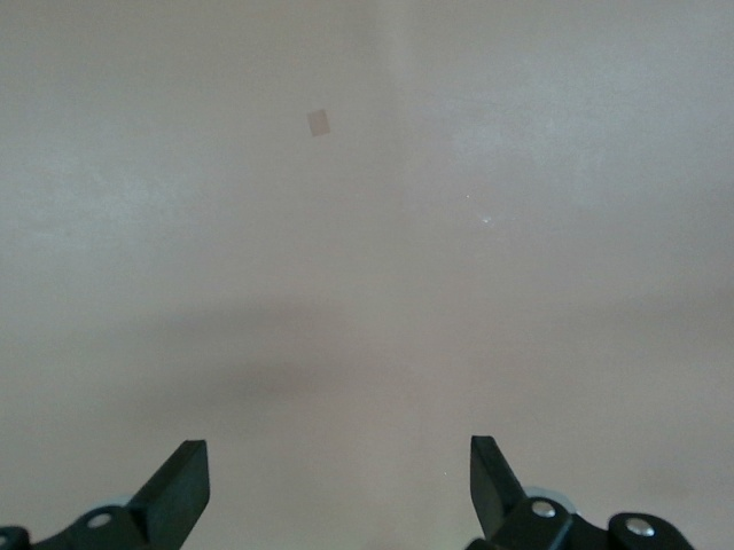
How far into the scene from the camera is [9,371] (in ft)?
2.050

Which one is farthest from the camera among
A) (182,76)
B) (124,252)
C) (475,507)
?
(124,252)

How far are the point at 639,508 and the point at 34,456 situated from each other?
2.897 feet

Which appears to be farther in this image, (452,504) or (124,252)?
(452,504)

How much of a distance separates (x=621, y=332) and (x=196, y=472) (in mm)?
600

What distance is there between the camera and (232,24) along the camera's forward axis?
1.777 feet

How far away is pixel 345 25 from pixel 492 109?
0.207m

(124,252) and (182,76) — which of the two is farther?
(124,252)

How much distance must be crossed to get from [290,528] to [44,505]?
0.369m

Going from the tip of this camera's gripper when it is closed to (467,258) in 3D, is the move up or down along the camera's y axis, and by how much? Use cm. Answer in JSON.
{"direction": "up", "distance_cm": 9.1}

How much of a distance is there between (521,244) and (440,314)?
13.9cm

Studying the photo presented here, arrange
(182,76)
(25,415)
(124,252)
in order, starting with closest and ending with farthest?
(182,76) → (124,252) → (25,415)

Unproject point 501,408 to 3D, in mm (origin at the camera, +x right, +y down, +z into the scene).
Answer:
(183, 179, 617)

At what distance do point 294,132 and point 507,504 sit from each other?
52.7 centimetres

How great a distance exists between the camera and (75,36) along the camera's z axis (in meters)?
0.549

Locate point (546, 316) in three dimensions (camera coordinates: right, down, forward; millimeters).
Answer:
(235, 49, 594)

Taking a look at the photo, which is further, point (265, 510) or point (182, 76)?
point (265, 510)

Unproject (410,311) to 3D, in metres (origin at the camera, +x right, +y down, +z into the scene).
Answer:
(0.053, 0.042, 0.597)

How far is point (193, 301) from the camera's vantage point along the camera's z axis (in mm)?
602

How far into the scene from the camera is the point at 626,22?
531 millimetres

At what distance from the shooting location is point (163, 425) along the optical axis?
0.633 meters

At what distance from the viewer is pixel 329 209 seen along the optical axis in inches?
22.69

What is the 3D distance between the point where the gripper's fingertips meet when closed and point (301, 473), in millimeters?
532

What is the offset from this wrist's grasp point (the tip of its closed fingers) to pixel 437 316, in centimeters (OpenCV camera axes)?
(10.0, -1.3, 43.3)

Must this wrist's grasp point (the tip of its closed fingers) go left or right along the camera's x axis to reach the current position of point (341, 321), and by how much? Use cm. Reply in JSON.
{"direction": "left", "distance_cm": 2.9}

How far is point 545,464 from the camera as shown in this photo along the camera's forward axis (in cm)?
63.0

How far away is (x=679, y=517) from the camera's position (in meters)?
0.638
